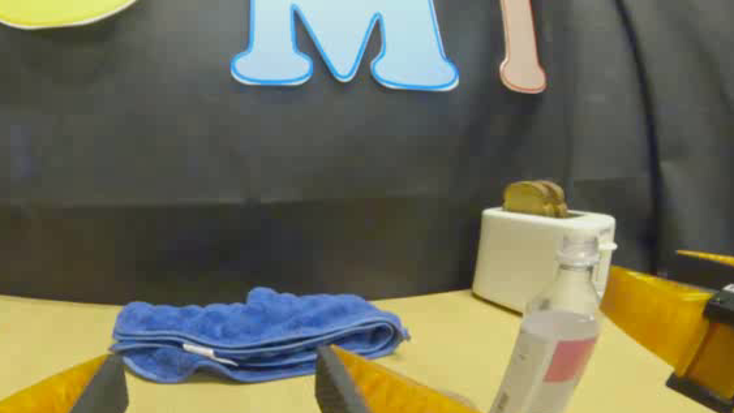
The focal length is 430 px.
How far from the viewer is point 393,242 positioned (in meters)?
0.697

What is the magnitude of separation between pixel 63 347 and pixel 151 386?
15.8cm

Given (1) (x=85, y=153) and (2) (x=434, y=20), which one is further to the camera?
(2) (x=434, y=20)

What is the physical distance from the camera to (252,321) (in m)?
0.499

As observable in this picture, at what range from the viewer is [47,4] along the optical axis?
1.415ft

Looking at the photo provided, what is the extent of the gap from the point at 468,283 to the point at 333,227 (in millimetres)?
297

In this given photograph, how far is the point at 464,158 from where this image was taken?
72.4cm

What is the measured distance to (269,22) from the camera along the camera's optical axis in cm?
58.6

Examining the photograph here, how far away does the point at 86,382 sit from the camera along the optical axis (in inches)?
4.04

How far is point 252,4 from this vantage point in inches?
22.67

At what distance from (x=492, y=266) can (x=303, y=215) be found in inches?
13.03

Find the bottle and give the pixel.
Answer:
(553, 336)

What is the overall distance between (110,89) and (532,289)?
73.6 centimetres

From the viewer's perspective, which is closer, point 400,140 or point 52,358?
point 52,358

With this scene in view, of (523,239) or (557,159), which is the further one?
(557,159)

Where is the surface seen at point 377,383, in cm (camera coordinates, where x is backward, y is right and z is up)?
(-12.7, 0.8, -6.5)

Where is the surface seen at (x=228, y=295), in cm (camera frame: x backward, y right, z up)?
(-62.6, -21.2, -16.4)

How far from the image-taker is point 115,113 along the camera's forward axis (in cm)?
51.3

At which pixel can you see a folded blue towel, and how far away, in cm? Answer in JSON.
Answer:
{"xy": [252, 331], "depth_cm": 47.9}
